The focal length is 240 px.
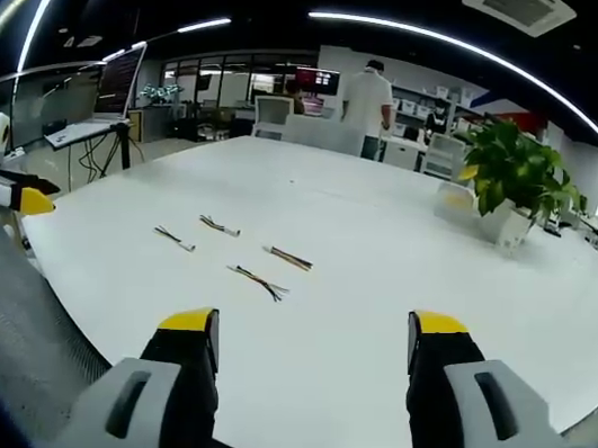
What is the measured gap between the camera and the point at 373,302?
0.29 metres

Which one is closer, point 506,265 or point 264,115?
point 506,265

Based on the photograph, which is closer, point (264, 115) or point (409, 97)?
point (264, 115)

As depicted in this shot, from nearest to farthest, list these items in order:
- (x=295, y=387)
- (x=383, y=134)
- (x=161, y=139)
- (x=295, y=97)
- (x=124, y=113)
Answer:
(x=295, y=387) < (x=124, y=113) < (x=295, y=97) < (x=383, y=134) < (x=161, y=139)

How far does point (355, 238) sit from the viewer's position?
43.1cm

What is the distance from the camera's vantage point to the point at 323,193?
2.014 feet

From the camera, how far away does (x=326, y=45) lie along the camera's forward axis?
4.46 metres

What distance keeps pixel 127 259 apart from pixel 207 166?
1.574 feet

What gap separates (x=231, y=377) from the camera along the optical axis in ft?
0.59

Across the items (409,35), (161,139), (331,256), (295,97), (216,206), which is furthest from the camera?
(161,139)

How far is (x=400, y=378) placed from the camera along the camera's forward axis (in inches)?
7.43

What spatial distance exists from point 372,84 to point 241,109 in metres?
3.06

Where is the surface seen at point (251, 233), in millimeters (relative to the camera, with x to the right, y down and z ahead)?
(-80, 17, 398)

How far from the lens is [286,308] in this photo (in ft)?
0.87

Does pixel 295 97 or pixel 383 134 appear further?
pixel 383 134

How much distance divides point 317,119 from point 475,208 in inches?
38.10

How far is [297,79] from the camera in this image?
3019 mm

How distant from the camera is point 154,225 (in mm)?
368

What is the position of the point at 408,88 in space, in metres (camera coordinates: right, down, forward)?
(2.476, -3.067, 4.343)

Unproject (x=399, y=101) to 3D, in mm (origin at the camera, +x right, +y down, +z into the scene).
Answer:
(2248, -2733, 4489)

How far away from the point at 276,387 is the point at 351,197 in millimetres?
510

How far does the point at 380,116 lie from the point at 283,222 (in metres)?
2.37

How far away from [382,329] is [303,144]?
3.838 ft
